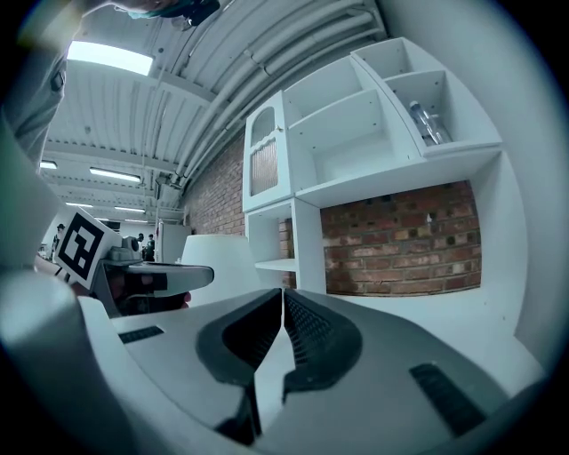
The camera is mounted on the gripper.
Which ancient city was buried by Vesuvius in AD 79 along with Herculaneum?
Pompeii

Is it the case that point x=294, y=336 lies farther from the camera than point x=188, y=233? Return a boolean.
False

camera to the point at x=221, y=257 distance pls
No need to be exact. Say it as you would aloud.
Twenty-three centimetres

Quick check: how far is point x=294, y=336 from the point at x=221, y=257? No need to be exact. Say it as you would aloud.
Nineteen centimetres

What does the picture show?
A wide-angle view past a gripper's dark fingers shows a white shelving unit against a brick wall in a large room with exposed ceiling pipes.

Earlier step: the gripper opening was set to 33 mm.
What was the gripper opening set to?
The gripper opening was set to 33 mm.

Which is nearer in depth, point x=312, y=183 or point x=301, y=292?
Point x=301, y=292

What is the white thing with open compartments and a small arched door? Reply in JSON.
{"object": "shelving unit"}

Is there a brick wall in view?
Yes, a brick wall is visible behind the white shelves.

